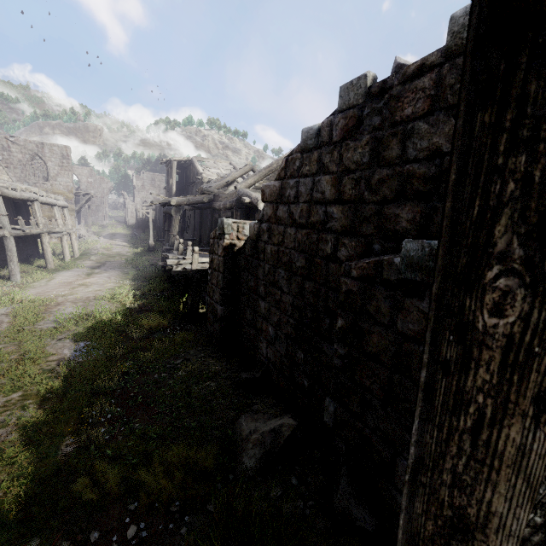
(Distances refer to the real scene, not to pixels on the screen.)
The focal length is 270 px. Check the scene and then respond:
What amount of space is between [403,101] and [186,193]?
36158 mm

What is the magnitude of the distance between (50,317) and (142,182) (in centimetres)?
5561

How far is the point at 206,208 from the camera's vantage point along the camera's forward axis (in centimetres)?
1719

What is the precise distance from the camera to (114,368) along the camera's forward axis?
641cm

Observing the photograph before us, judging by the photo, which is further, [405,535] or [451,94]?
[451,94]

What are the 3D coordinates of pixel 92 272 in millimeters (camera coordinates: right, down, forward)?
(-11690, -28, 17688)

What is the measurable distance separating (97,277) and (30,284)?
2955 millimetres

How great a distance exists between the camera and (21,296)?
10820 millimetres

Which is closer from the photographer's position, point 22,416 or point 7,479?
point 7,479

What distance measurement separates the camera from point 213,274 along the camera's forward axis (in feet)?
25.6

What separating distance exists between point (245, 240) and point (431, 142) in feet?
16.8

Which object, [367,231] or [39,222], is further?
[39,222]

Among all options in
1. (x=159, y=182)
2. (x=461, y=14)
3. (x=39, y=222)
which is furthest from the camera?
(x=159, y=182)

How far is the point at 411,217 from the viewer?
290 centimetres

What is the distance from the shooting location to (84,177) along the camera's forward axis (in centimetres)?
5184

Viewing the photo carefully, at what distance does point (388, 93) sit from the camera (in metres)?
3.11

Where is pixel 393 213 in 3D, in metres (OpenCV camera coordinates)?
(1.37, -0.67, 3.11)

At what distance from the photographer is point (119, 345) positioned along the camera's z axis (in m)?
7.43

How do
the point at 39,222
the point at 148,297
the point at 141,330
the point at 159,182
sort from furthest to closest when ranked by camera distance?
the point at 159,182 > the point at 39,222 > the point at 148,297 > the point at 141,330

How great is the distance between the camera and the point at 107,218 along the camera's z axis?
180 feet

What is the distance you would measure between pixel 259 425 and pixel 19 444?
3471 mm

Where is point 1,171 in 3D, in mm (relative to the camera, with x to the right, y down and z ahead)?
(-19113, -7111, 19203)

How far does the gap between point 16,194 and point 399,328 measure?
21.7 meters
